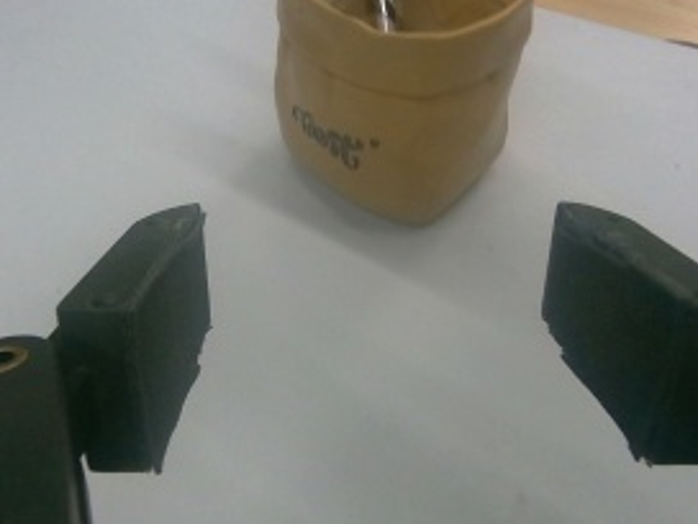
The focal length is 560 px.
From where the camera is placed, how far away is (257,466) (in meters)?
0.154

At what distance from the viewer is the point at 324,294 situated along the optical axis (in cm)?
18.7

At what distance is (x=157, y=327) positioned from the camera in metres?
0.078

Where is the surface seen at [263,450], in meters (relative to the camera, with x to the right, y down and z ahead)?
(-0.024, 0.053, 0.157)

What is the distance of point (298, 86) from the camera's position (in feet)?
0.591

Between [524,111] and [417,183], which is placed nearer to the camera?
[417,183]

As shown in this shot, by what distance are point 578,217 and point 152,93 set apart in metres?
0.219

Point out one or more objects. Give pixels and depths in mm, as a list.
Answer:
- cup [399, 93]: 156 mm

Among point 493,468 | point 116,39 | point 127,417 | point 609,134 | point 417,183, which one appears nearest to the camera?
point 127,417

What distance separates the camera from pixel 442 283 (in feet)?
0.617

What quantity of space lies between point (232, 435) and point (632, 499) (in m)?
0.108

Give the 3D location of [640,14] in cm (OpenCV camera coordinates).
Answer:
(16.9, -14.4, 32.1)

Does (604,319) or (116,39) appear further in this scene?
(116,39)

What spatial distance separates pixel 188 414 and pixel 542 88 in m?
0.200

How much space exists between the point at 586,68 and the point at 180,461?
0.237 m

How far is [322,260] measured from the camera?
0.195 m

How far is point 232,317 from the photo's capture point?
182 mm

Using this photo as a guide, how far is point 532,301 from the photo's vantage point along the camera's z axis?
0.183 metres
